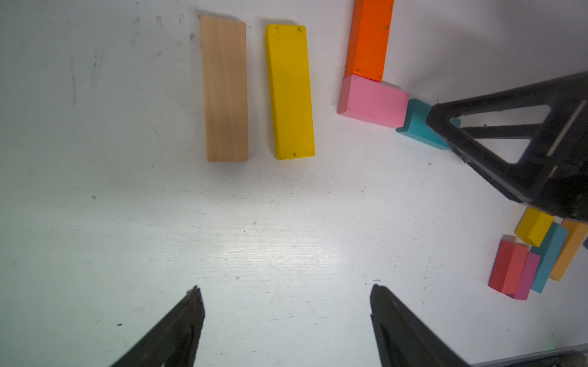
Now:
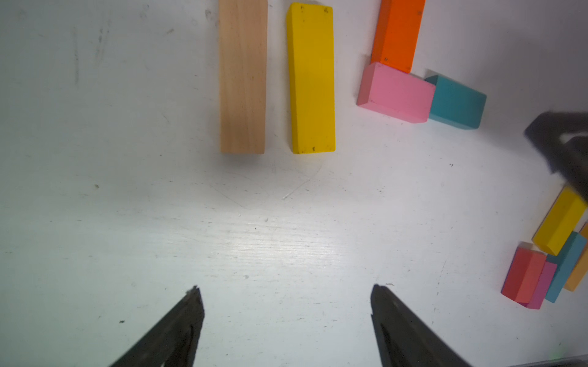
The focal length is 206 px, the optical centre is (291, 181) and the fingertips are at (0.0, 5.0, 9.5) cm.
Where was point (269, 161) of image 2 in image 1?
[255, 168]
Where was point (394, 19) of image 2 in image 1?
[364, 34]
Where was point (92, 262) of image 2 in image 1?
[90, 268]
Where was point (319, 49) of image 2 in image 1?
[295, 64]
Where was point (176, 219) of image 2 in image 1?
[168, 225]
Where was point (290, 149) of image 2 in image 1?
[274, 155]
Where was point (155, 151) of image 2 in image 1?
[146, 162]
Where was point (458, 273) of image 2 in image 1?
[444, 268]
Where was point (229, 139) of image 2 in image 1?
[214, 149]
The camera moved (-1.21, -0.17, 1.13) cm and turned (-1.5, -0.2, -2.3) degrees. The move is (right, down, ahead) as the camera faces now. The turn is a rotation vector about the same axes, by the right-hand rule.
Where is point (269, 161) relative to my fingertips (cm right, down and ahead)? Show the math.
In image 1: (255, 168)
Lens distortion: small
Corrected for the turn = (255, 168) rotated by (1.5, 0.2, 2.3) degrees = (256, 161)
Shift in x = 256 - 269 = -13 px
Pixels from centre = 256 - 291 = -35 px
Depth = (focal length · move right - pixels from centre · move ahead) / shift = (206 · (-1.21) - (-35) · 1.13) / (-13) = (-249.26 - (-39.55)) / (-13) = -209.71 / (-13) = 16.1 cm
Right of the camera ≈ -1.7 cm
Down from the camera ≈ -1.4 cm
Offset = (right, down, depth) - fingertips = (-1.7, -1.4, 16.1) - (0.0, 5.0, 9.5) = (-1.7, -6.4, 6.6) cm
Between the fingers? no
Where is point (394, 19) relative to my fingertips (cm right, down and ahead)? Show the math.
In image 1: (364, 34)
Lens distortion: small
Corrected for the turn = (364, 34) rotated by (1.5, 0.2, 2.3) degrees = (372, 29)
Shift in x = 372 - 394 = -22 px
Pixels from centre = 372 - 291 = 81 px
Depth = (focal length · move right - pixels from centre · move ahead) / shift = (206 · (-1.21) - 81 · 1.13) / (-22) = (-249.26 - 91.53) / (-22) = -340.79 / (-22) = 15.5 cm
Right of the camera ≈ 7.8 cm
Down from the camera ≈ -11.4 cm
Offset = (right, down, depth) - fingertips = (7.8, -11.4, 15.5) - (0.0, 5.0, 9.5) = (7.8, -16.4, 6.0) cm
Between the fingers? no
